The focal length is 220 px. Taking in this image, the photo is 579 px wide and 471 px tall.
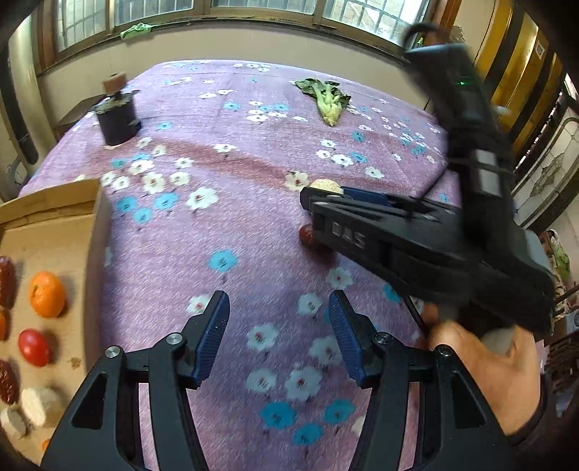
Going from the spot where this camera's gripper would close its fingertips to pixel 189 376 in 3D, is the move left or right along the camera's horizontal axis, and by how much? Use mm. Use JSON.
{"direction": "left", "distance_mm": 31}

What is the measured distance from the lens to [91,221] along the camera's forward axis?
0.502 feet

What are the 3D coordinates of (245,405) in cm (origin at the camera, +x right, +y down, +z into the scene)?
(-2.0, 10.5, 11.0)

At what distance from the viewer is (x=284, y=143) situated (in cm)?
25.3

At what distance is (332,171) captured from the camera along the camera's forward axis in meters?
0.234

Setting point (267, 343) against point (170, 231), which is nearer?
point (267, 343)

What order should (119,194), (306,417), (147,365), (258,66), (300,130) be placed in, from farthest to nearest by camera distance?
(258,66), (300,130), (119,194), (306,417), (147,365)

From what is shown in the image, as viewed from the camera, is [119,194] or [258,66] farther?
[258,66]

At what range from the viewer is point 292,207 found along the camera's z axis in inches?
7.84

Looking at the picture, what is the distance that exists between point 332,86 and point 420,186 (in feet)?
0.840

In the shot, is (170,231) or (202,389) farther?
(170,231)

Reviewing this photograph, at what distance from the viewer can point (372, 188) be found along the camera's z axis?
0.763 feet

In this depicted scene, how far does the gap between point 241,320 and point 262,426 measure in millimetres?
76

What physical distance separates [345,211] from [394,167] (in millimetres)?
230

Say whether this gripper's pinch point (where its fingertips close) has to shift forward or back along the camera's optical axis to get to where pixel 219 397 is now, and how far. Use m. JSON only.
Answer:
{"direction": "back", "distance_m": 0.021}

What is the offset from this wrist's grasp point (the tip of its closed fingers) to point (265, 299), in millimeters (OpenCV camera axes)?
(-9, 8, 21)

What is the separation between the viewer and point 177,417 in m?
0.041

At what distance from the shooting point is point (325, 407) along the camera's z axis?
0.376ft

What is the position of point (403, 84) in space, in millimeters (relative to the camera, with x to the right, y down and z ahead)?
(723, -888, 916)

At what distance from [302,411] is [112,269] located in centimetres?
17.3

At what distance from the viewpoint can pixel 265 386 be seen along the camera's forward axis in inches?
4.69

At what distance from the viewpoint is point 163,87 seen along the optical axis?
320mm

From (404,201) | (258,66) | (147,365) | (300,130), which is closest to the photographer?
(147,365)

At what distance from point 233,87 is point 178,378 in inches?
16.91

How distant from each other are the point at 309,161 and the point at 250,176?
73 mm

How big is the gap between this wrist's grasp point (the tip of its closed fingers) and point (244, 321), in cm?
3.3

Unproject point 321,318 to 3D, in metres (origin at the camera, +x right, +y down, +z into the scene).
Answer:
(0.031, 0.057, 0.150)
